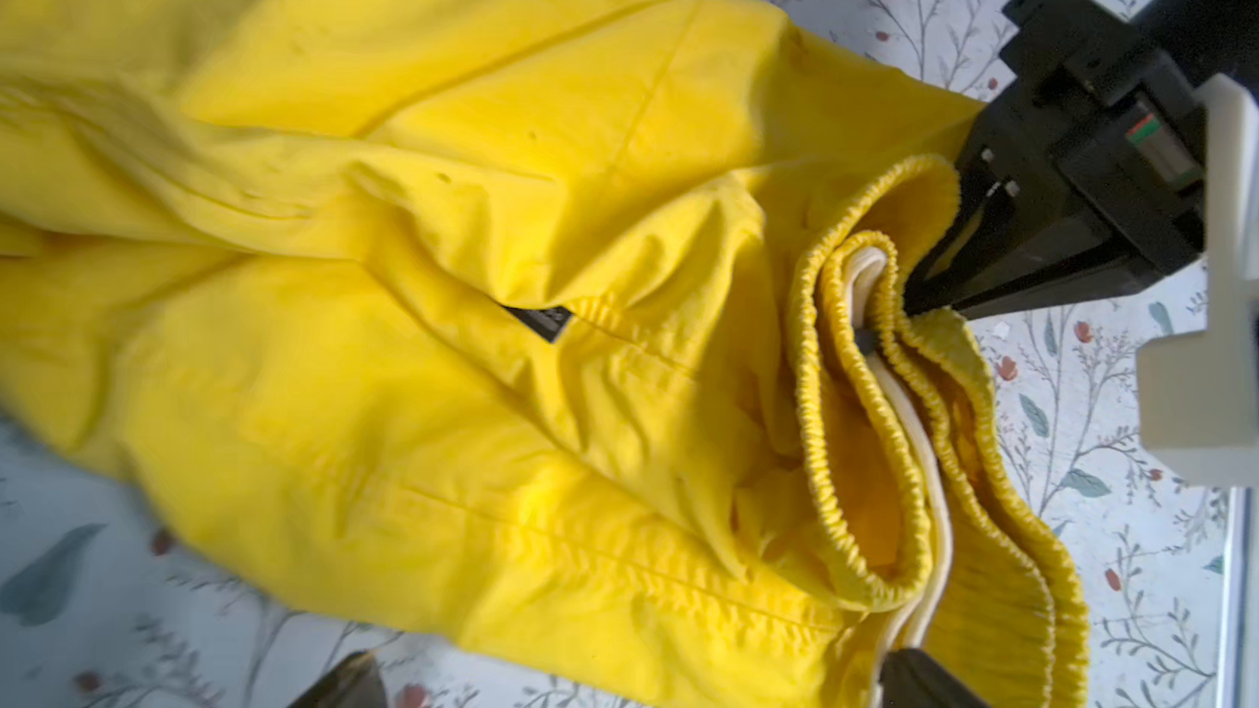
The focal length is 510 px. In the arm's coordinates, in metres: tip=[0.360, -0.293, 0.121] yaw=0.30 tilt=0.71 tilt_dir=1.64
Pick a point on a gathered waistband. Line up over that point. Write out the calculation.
Gathered waistband: at (870, 421)
Where the gripper would land: (583, 596)
Gap right in the image ≈ 0.089 m
Gap up in the image ≈ 0.053 m
Image right, in the arm's axes = (cos(yaw), sin(yaw)) = (cos(0.30), sin(0.30)) = (0.955, 0.296)
Image up, in the arm's axes = (-sin(yaw), cos(yaw)) = (-0.296, 0.955)
Move = gap right * image right + gap up * image up = 0.089 * (0.955, 0.296) + 0.053 * (-0.296, 0.955) = (0.069, 0.077) m
New position = tip + move = (0.360, -0.293) + (0.069, 0.077) = (0.429, -0.216) m
Length of the move = sqrt(0.069^2 + 0.077^2) = 0.103 m
Lined up before the move (within 0.02 m)? 0.103 >= 0.02, so no
